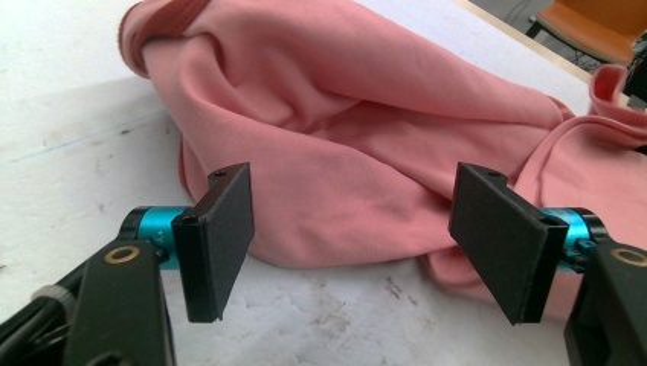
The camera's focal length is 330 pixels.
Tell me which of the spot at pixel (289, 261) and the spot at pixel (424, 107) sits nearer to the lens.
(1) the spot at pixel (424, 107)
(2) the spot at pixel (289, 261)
(2)
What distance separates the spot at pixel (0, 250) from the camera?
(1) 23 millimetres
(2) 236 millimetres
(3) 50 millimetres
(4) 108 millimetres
(4)
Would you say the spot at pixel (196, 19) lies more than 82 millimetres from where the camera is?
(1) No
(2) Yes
(2)
